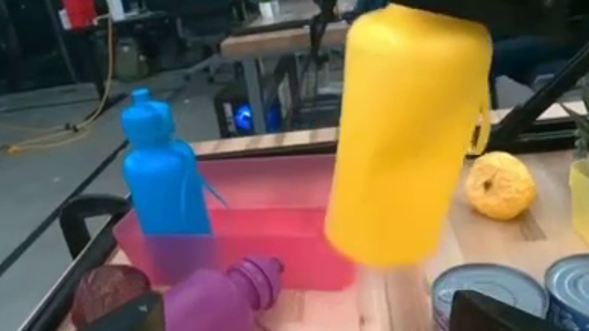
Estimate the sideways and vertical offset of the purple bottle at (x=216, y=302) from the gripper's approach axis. To center the purple bottle at (x=216, y=302) on the tool axis, the gripper moves 0.055 m to the left and 0.133 m down.
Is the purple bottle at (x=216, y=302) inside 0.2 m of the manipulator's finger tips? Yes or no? No.
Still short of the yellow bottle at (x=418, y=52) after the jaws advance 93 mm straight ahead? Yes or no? Yes.
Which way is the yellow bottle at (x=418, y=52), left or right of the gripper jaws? To reach the yellow bottle at (x=418, y=52), the hand has to go right.
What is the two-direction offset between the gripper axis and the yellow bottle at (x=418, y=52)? To line the gripper up with the yellow bottle at (x=418, y=52) in its own frame, it should move 0.056 m to the right and 0.054 m up.
